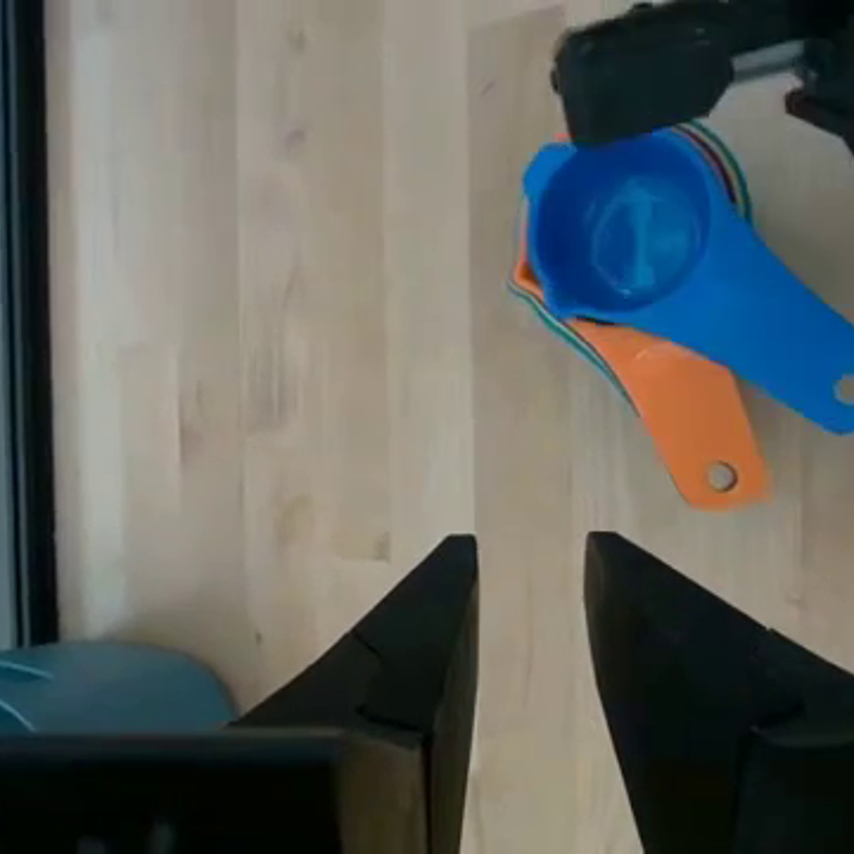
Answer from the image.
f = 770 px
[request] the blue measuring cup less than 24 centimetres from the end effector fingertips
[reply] yes
